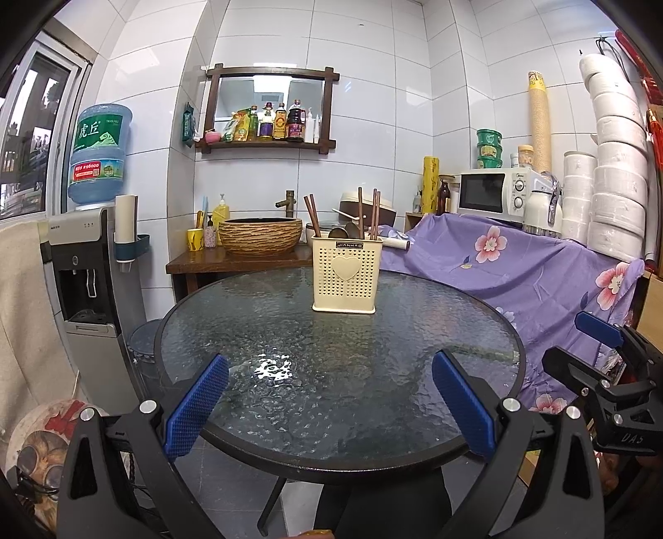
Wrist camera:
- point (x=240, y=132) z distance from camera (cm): 111
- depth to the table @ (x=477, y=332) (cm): 45
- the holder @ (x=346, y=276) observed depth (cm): 51
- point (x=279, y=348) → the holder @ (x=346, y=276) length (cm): 20
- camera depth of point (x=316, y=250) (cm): 50
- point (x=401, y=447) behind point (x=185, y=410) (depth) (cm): 14
